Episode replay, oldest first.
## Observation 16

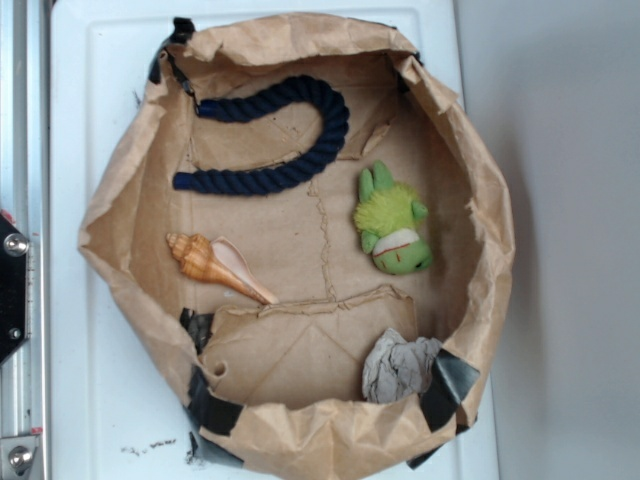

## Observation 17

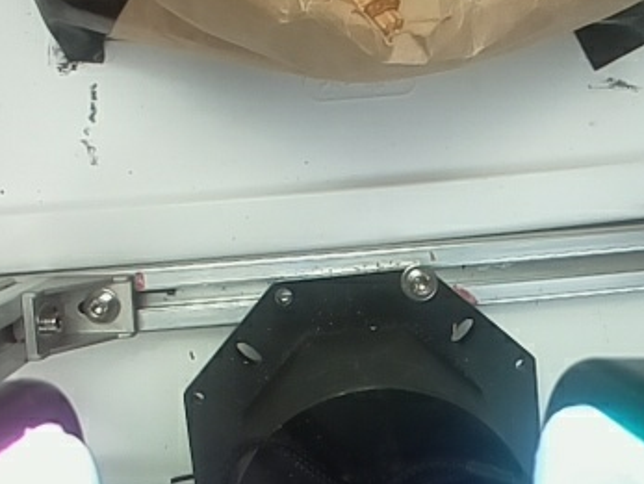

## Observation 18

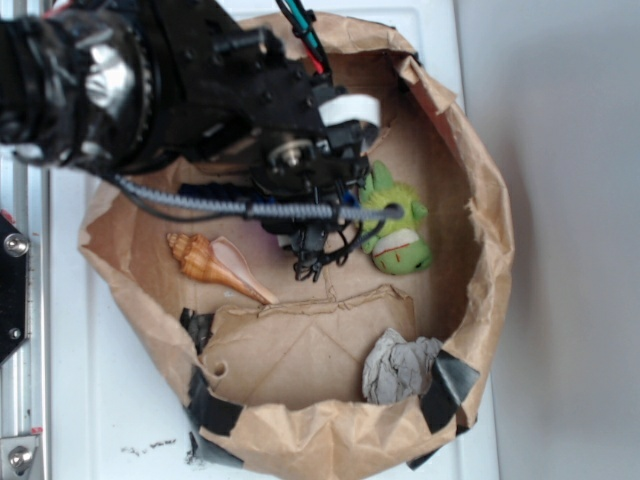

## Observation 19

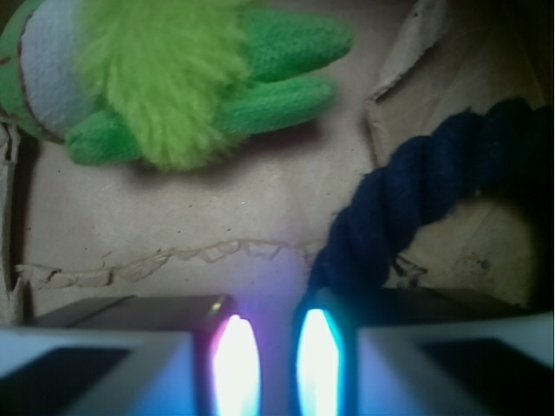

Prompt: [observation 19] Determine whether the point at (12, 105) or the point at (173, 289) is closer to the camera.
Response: The point at (12, 105)

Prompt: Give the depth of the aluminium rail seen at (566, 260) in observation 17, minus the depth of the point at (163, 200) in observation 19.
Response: 203 millimetres

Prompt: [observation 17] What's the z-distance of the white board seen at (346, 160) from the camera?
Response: 273 millimetres

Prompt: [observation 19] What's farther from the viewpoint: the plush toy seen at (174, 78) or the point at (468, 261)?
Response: The point at (468, 261)

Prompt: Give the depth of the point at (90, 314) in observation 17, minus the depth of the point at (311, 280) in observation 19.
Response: 187 millimetres

